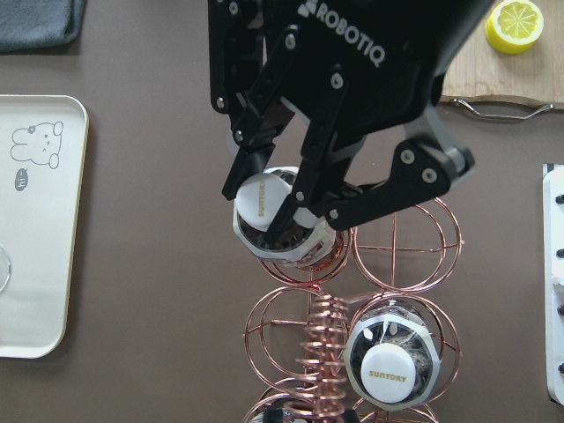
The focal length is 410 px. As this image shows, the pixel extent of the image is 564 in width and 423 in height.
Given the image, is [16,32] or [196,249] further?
[16,32]

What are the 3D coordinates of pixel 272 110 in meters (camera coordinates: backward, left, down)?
(-0.184, 0.004, -0.046)

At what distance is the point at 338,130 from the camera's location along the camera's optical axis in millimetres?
164

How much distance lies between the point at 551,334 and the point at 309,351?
0.881 ft

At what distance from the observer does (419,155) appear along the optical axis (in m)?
0.153

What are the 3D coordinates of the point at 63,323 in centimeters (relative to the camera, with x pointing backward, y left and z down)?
(-45.6, 24.5, 12.3)

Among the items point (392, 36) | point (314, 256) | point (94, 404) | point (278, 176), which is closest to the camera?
point (392, 36)

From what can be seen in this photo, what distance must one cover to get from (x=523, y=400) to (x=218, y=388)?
0.327 m

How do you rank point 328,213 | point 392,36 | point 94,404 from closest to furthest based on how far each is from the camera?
point 392,36 < point 328,213 < point 94,404

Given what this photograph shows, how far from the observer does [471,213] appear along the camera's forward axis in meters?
0.468

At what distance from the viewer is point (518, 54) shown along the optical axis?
1.588ft

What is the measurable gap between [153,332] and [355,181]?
0.287 meters

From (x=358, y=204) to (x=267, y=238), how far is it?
0.070m

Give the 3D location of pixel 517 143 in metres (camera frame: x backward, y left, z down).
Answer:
(-0.479, -0.275, -0.083)

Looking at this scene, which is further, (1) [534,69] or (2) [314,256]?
(1) [534,69]

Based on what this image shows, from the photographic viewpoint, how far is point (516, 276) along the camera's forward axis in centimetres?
45.5

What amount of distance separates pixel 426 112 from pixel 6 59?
571 mm

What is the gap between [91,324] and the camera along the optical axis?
0.462 meters

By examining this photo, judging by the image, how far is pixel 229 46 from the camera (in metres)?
0.186

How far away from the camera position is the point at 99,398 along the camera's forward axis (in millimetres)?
449

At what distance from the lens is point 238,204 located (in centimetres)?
23.2

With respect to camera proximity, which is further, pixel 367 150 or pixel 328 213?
pixel 367 150

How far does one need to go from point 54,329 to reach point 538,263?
21.56 inches
